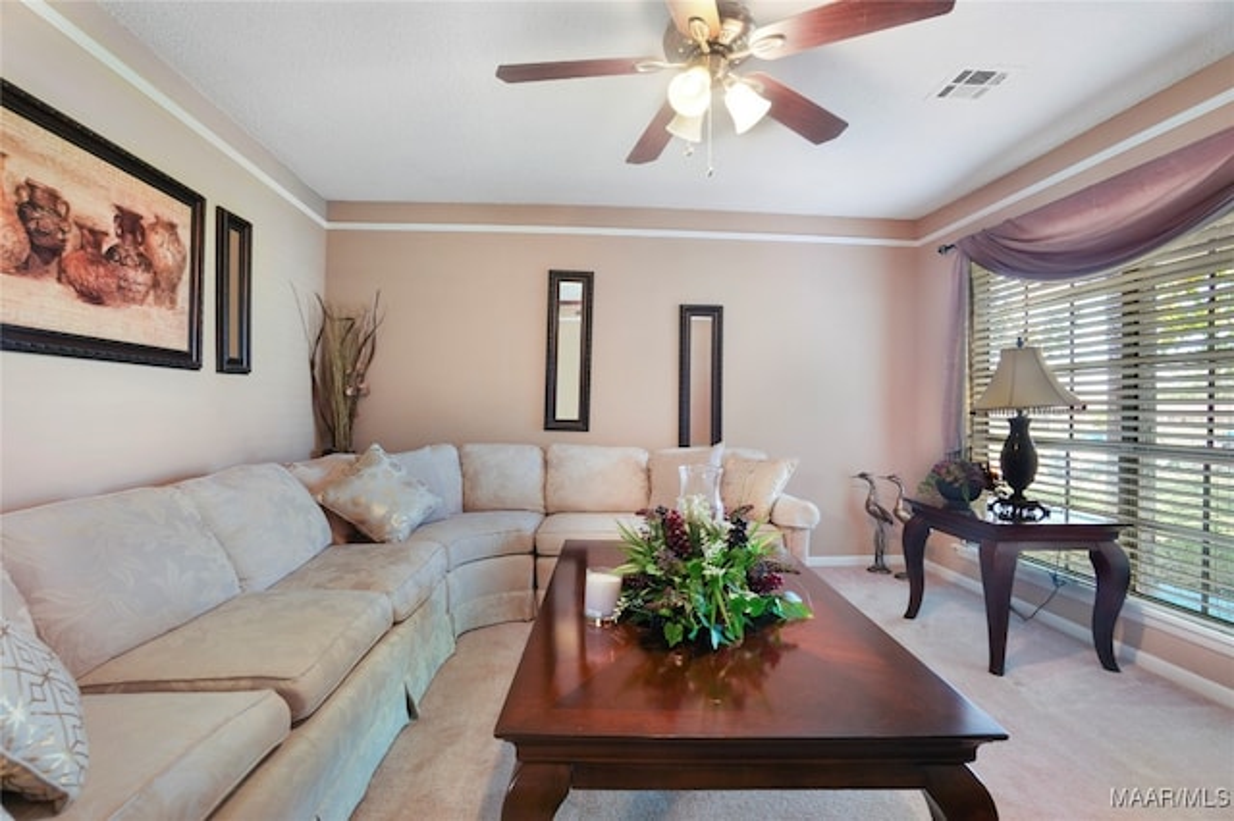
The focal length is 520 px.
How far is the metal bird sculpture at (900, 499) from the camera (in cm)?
379.1
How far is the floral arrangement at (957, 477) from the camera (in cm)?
261.3
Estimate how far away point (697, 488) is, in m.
1.73
